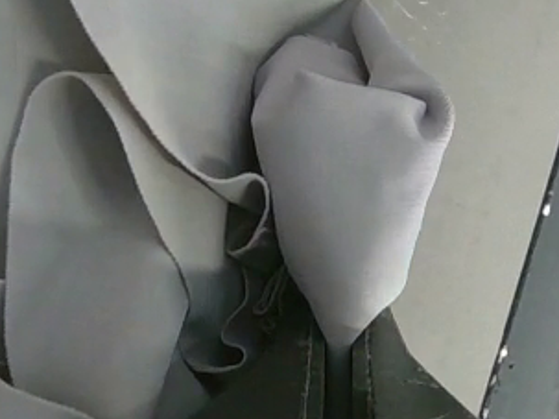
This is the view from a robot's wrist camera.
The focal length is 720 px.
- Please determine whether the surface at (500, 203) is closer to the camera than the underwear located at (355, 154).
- Nope
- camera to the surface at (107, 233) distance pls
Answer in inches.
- 4.3 inches
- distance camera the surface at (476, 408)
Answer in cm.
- 24.5 centimeters
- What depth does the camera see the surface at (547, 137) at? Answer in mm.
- 240 millimeters
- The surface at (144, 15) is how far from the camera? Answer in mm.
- 107 millimeters
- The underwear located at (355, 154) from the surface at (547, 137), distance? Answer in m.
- 0.149 meters
